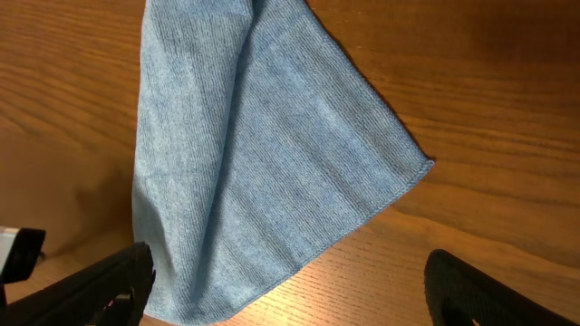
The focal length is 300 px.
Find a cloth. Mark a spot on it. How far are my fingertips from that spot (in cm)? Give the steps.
Where the fingertips would meet: at (286, 269), depth ~ 9.5 cm
Cloth: at (278, 155), depth ~ 23.0 cm
Forward = object depth - fingertip depth = 23.0 - 9.5 = 13.5 cm
Right of the fingertips ~ -0.7 cm
Down from the fingertips ~ -4.0 cm
Straight-line distance = sqrt(forward**2 + right**2 + down**2) = sqrt(13.5**2 + (-0.7)**2 + (-4.0)**2) = 14.1 cm
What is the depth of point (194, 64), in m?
0.229
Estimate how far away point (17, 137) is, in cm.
32.5
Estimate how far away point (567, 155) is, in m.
0.177
